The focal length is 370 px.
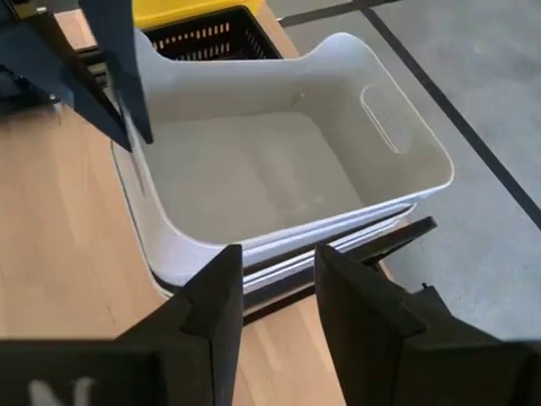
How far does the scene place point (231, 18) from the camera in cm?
42.0

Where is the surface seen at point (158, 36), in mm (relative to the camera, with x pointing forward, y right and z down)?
(389, -123, -183)

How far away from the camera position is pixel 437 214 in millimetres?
1476

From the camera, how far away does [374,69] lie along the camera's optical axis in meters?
0.312

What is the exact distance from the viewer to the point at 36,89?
0.522 m

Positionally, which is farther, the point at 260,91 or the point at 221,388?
the point at 260,91

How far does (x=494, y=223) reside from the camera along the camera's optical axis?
1.505 m

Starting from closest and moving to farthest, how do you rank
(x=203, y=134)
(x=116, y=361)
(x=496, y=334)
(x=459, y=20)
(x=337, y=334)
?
1. (x=116, y=361)
2. (x=337, y=334)
3. (x=203, y=134)
4. (x=496, y=334)
5. (x=459, y=20)

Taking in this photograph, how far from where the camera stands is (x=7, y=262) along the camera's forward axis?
431mm

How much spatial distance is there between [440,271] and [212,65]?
130.5cm

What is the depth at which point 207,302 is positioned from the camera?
6.8 cm

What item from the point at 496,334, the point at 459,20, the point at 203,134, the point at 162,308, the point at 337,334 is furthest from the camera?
the point at 459,20

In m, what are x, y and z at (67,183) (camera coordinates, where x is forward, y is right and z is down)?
(0.491, -0.288, -0.028)

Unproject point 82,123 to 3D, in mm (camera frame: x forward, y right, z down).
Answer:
(538, -289, -123)

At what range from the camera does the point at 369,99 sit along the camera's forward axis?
322 mm

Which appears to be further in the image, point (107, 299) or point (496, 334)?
point (496, 334)

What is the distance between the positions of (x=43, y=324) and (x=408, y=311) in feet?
1.534

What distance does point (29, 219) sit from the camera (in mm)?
460

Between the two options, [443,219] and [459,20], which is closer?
[443,219]

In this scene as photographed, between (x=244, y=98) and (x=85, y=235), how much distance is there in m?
0.295

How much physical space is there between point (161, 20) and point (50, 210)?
28.8 cm

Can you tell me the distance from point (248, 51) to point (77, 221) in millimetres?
315

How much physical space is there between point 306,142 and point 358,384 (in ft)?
0.982
